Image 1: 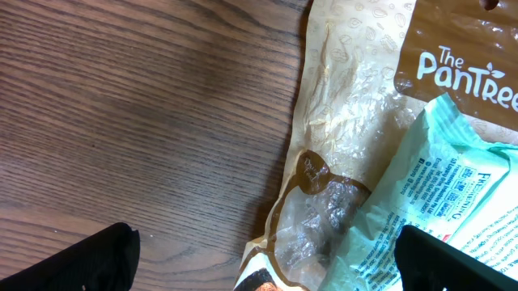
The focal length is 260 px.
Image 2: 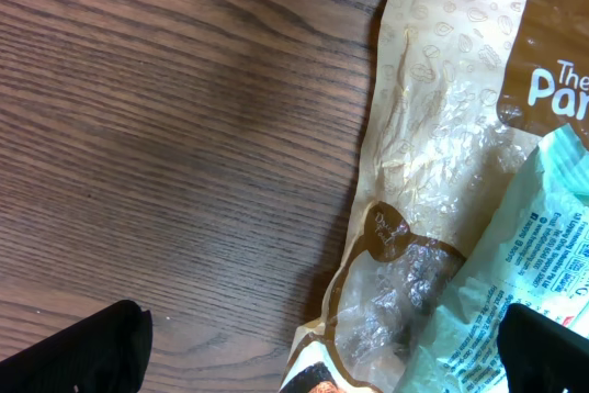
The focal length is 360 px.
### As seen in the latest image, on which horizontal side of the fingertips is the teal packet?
right

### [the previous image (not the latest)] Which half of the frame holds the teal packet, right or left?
right

